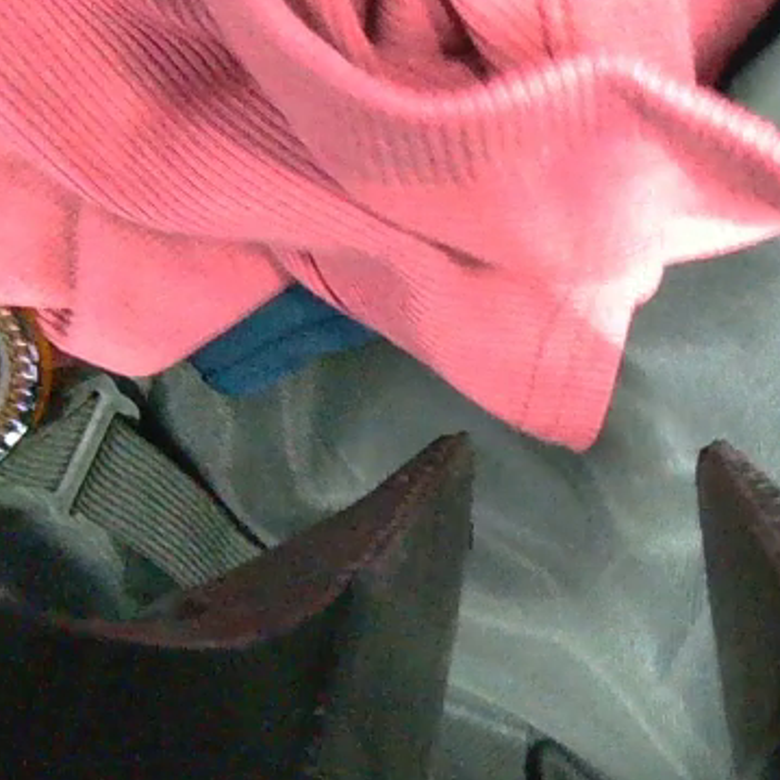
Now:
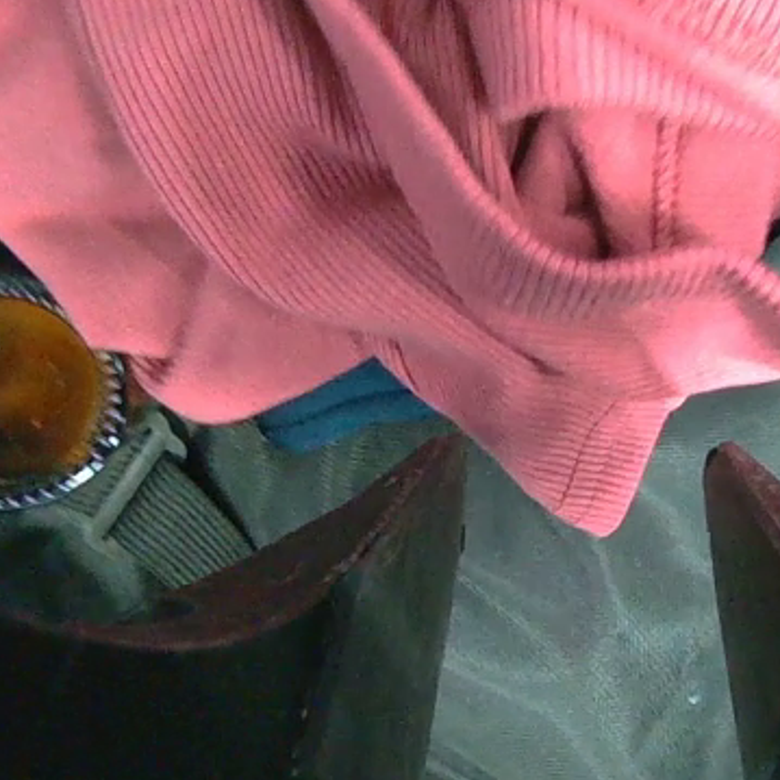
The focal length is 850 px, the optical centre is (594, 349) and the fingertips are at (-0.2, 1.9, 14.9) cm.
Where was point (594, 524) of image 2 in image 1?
[569, 437]
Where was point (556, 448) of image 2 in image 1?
[506, 354]
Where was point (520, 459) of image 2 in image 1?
[466, 371]
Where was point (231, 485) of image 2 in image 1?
[190, 441]
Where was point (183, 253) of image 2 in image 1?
[55, 184]
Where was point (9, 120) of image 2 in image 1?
out of view
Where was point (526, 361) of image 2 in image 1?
[435, 251]
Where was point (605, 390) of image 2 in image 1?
[539, 276]
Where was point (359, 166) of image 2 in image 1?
[195, 35]
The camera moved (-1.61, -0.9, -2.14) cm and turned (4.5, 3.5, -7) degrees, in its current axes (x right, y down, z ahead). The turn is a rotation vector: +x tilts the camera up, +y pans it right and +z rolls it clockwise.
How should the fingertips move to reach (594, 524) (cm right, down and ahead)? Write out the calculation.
In image 1: (569, 437)
Lens distortion: small
Corrected for the turn = (569, 437) rotated by (-4.5, -3.5, 7) degrees = (502, 499)
Disparity in x = 502 - 594 = -92 px
Pixels from centre = 502 - 594 = -92 px
Depth = (focal length * move right - pixels from centre * move ahead) / disparity = (850 * (-1.61) - (-92) * (-2.14)) / (-92) = (-1368.5 - 196.88) / (-92) = -1565.38 / (-92) = 17.0 cm
Right of the camera = (x - centre x) * depth / focal length = (594 - 594) * 17.0 / 850 = 0.0 cm
Down from the camera = (y - centre y) * depth / focal length = (524 - 349) * 17.0 / 850 = 3.5 cm
Offset = (right, down, depth) - fingertips = (0.0, 3.5, 17.0) - (-0.2, 1.9, 14.9) = (0.2, 1.6, 2.1) cm
Between the fingers? no
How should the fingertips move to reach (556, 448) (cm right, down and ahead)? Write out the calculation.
In image 1: (506, 354)
Lens distortion: small
Corrected for the turn = (506, 354) rotated by (-4.5, -3.5, 7) degrees = (449, 407)
Disparity in x = 449 - 556 = -107 px
Pixels from centre = 449 - 594 = -145 px
Depth = (focal length * move right - pixels from centre * move ahead) / disparity = (850 * (-1.61) - (-145) * (-2.14)) / (-107) = (-1368.5 - 310.3) / (-107) = -1678.8 / (-107) = 15.7 cm
Right of the camera = (x - centre x) * depth / focal length = (556 - 594) * 15.7 / 850 = -0.7 cm
Down from the camera = (y - centre y) * depth / focal length = (448 - 349) * 15.7 / 850 = 1.8 cm
Offset = (right, down, depth) - fingertips = (-0.7, 1.8, 15.7) - (-0.2, 1.9, 14.9) = (-0.5, -0.1, 0.8) cm
Between the fingers? maybe
